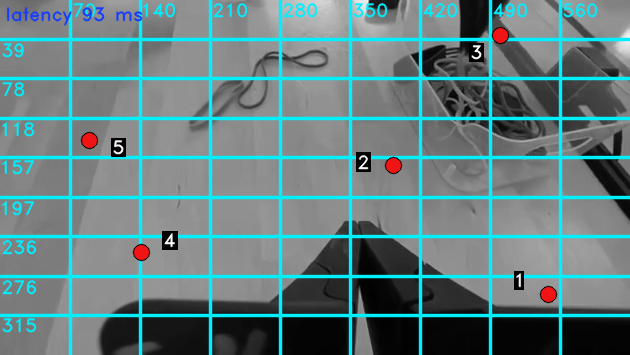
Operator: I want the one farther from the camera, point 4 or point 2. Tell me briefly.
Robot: Probably point 2.
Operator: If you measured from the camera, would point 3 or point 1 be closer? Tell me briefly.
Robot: Point 1, by the look of it.
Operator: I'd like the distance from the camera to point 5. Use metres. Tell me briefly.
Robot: Maybe 0.295 m.
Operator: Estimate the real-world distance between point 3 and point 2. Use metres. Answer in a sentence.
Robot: It comes to 0.291 m.
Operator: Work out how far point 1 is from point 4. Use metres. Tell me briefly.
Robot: About 0.312 m apart.
